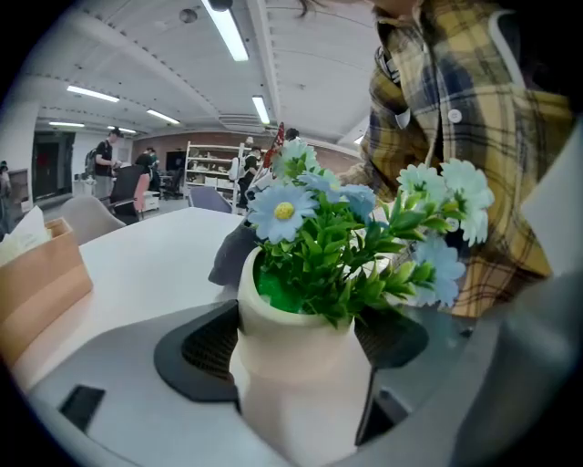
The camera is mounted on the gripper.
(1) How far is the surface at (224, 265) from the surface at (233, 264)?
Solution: About 1.1 cm.
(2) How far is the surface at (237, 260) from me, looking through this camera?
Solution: About 14.8 cm.
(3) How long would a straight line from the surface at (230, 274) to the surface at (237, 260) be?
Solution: About 2.0 cm.
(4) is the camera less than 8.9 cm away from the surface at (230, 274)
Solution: No.
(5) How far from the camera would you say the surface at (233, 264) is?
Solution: About 14.8 cm.
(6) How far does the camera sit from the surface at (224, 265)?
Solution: About 14.6 cm.
